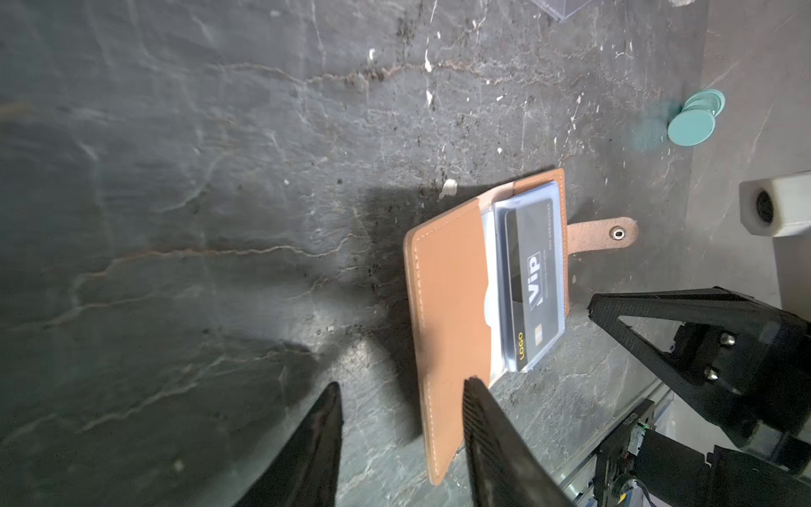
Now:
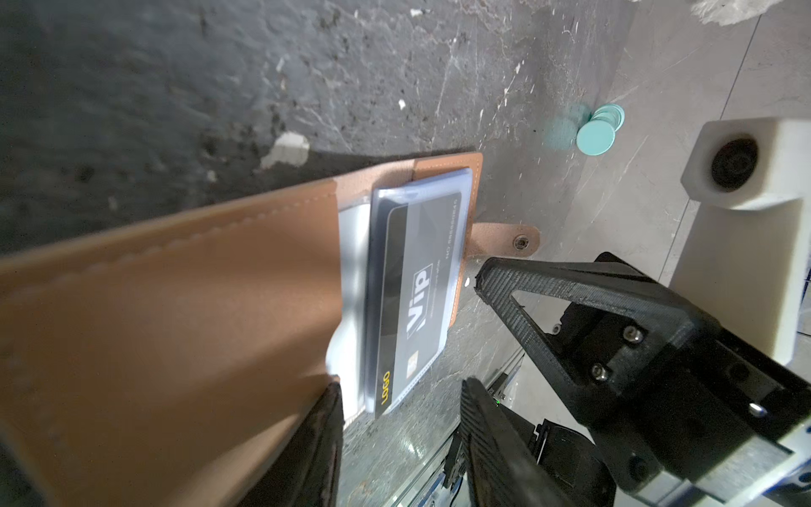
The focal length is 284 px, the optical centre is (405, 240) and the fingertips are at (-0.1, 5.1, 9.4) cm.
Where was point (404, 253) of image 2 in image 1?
[518, 242]
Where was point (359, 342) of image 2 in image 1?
[497, 306]
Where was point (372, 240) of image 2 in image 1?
[497, 232]
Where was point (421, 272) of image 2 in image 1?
[532, 257]
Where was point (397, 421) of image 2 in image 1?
[533, 401]
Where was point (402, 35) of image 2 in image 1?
[494, 113]
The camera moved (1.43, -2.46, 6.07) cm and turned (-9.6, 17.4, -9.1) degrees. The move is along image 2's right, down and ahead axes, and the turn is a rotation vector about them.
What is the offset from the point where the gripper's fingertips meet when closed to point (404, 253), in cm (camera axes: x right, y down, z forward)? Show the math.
Same point in image 1: (518, 242)
Lens distortion: small
With the camera's turn undone = (518, 242) rotated by (9.6, -17.4, 9.1) degrees = (429, 206)
Parallax in y = 206 - 253 = -47 px
Pixels from centre = 206 - 240 = -34 px
Depth = (focal length × move down - pixels from centre × move ahead) / parallax = (284 × (-2.46) - (-34) × 6.07) / (-47) = (-698.64 - (-206.38)) / (-47) = -492.26 / (-47) = 10.5 cm
Right of the camera = (x - centre x) × depth / focal length = (404 - 405) × 10.5 / 284 = 0.0 cm
Down from the camera = (y - centre y) × depth / focal length = (253 - 240) × 10.5 / 284 = 0.5 cm
Offset = (right, down, depth) - fingertips = (0.0, 0.5, 10.5) - (-0.1, 5.1, 9.4) = (0.1, -4.6, 1.1) cm
Between the fingers? no
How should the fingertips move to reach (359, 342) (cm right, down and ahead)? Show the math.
Same point in image 1: (497, 306)
Lens distortion: small
With the camera's turn undone = (497, 306) rotated by (9.6, -17.4, 9.1) degrees = (400, 261)
Parallax in y = 261 - 342 = -81 px
Pixels from centre = 261 - 240 = 21 px
Depth = (focal length × move down - pixels from centre × move ahead) / parallax = (284 × (-2.46) - 21 × 6.07) / (-81) = (-698.64 - 127.47) / (-81) = -826.11 / (-81) = 10.2 cm
Right of the camera ≈ -1.6 cm
Down from the camera ≈ 3.4 cm
Offset = (right, down, depth) - fingertips = (-1.6, 3.4, 10.2) - (-0.1, 5.1, 9.4) = (-1.5, -1.7, 0.8) cm
Between the fingers? maybe
